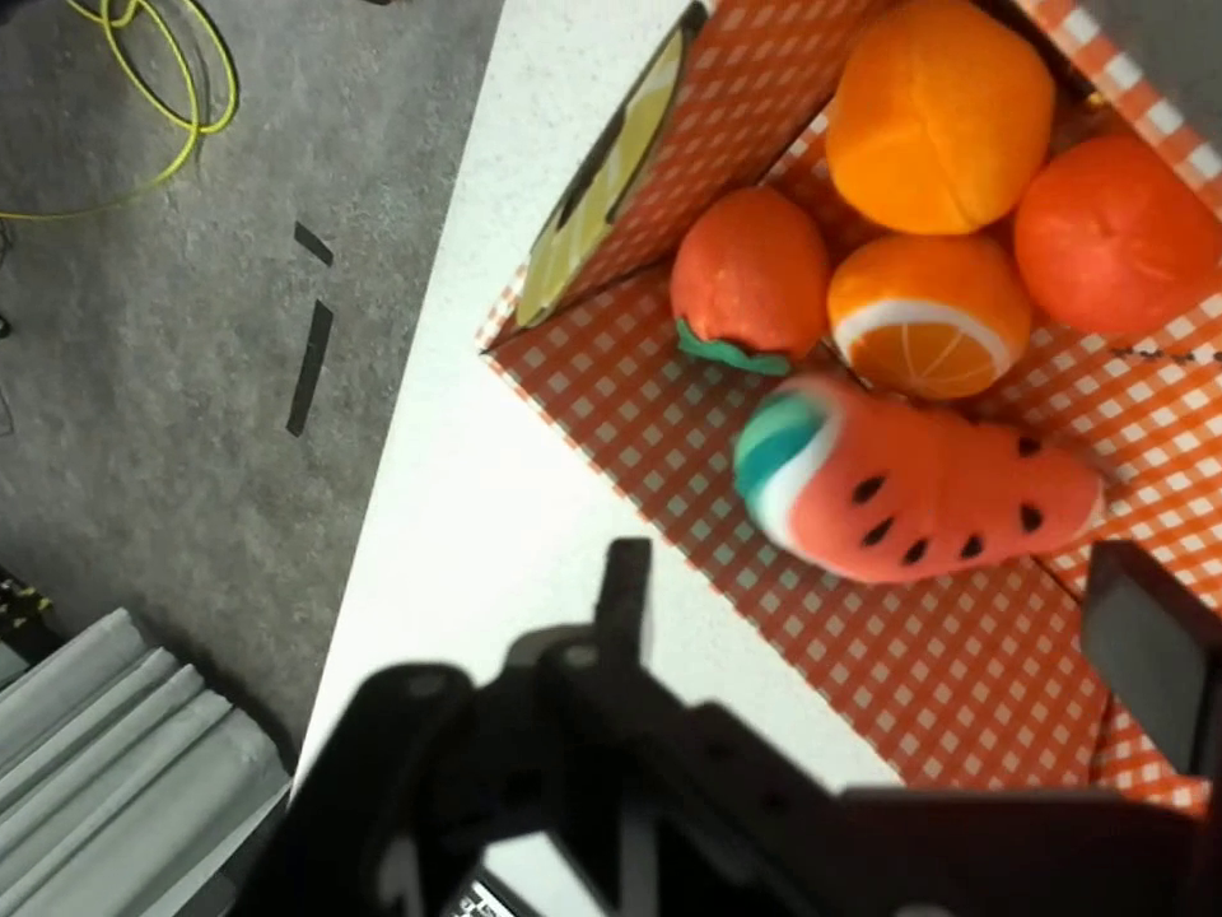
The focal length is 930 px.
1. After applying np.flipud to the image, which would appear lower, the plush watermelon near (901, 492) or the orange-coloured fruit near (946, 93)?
the orange-coloured fruit
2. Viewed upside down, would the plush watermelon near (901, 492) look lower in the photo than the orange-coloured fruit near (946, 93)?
no
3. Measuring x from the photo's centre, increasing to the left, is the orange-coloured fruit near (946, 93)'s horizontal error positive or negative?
negative
